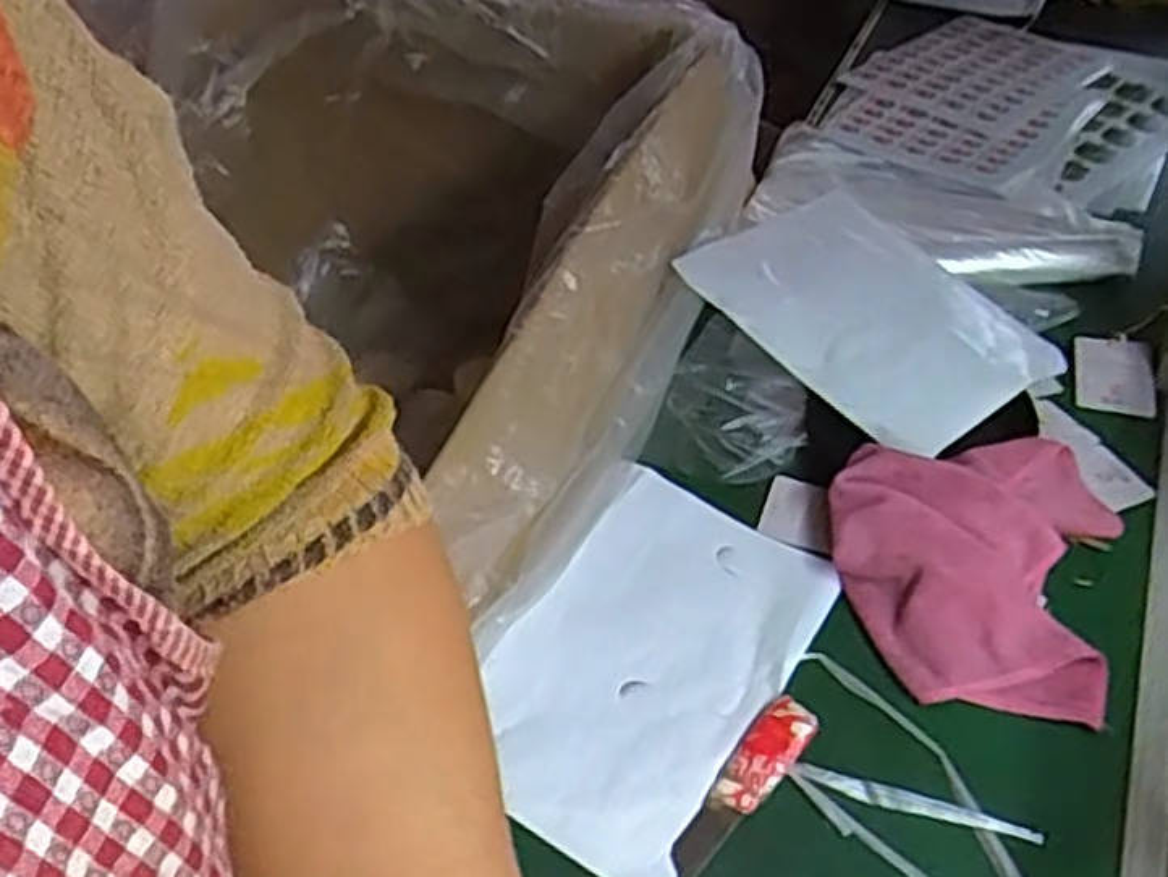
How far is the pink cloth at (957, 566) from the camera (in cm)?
60.8
